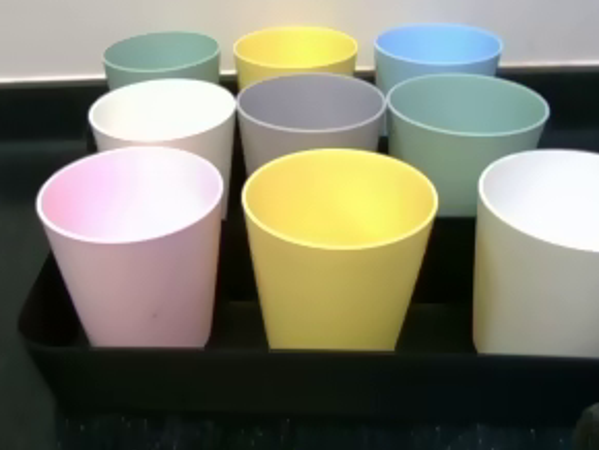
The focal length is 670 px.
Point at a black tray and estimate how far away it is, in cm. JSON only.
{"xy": [447, 384], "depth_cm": 25.7}
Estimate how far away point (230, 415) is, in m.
0.283
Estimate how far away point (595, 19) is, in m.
0.441
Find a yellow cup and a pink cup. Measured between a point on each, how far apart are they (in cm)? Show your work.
Yellow cup: pixel (337, 201), depth ≈ 28.7 cm
Pink cup: pixel (131, 201), depth ≈ 28.6 cm
Offset in the image plane ≈ 8.8 cm
Depth offset = 28.7 - 28.6 = 0.1 cm
Total distance = √(offset in the image plane² + depth offset²) = √(8.8² + 0.1²) = 8.8 cm
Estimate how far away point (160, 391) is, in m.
0.270
